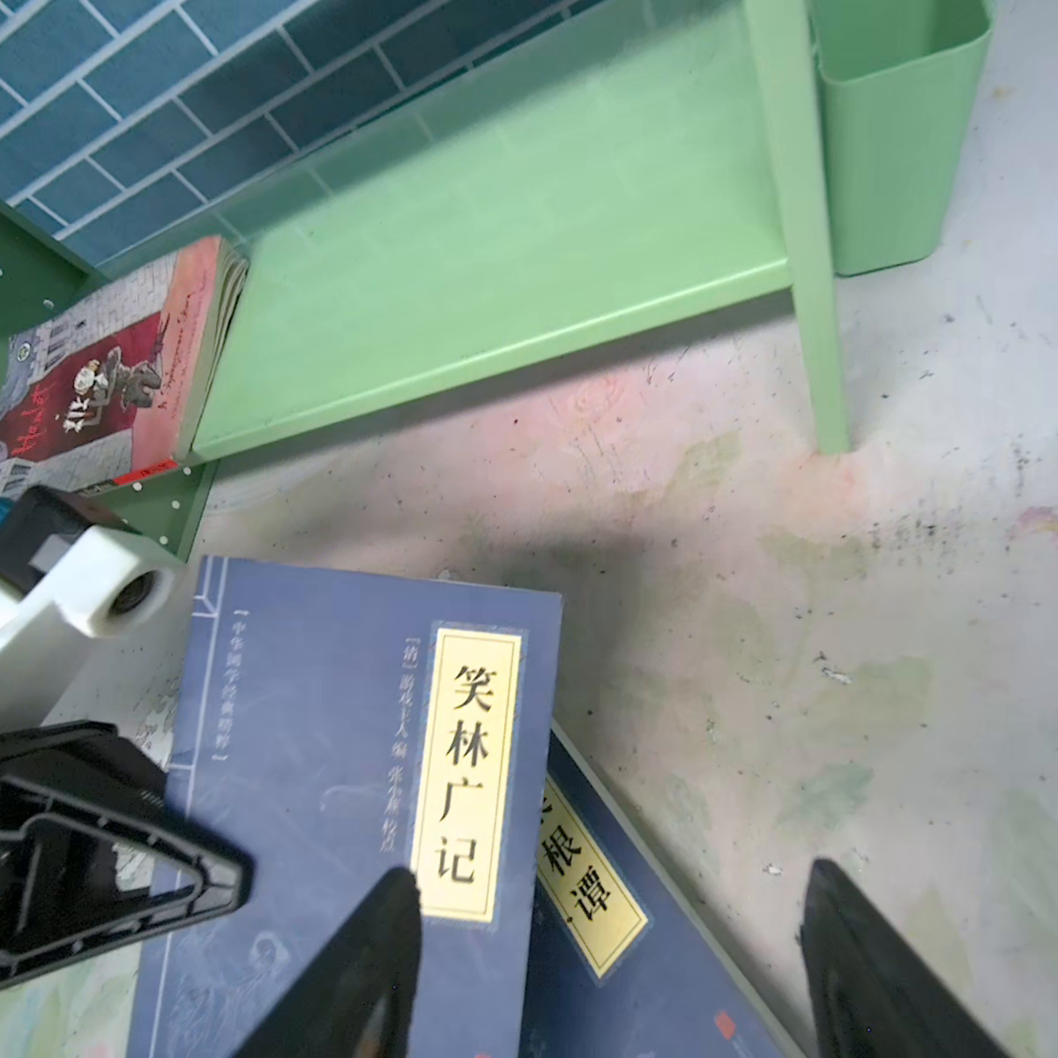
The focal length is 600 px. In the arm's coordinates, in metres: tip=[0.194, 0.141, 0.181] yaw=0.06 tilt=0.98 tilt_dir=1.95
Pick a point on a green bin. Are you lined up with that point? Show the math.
Green bin: at (905, 129)
Where the gripper would land if lowered straight down: (778, 873)
Error right in the image ~ 0.099 m
Error up in the image ~ 0.264 m
Image right, in the arm's axes = (cos(yaw), sin(yaw)) = (cos(0.06), sin(0.06)) = (0.998, 0.060)
Image up, in the arm's axes = (-sin(yaw), cos(yaw)) = (-0.060, 0.998)
Move = error right * image right + error up * image up = 0.099 * (0.998, 0.060) + 0.264 * (-0.060, 0.998) = (0.083, 0.269) m
Goal = tip + move = (0.194, 0.141) + (0.083, 0.269) = (0.277, 0.410) m
Distance to move = sqrt(0.083**2 + 0.269**2) = 0.282 m
Lined up (within 0.02 m)? 0.282 >= 0.02, so no
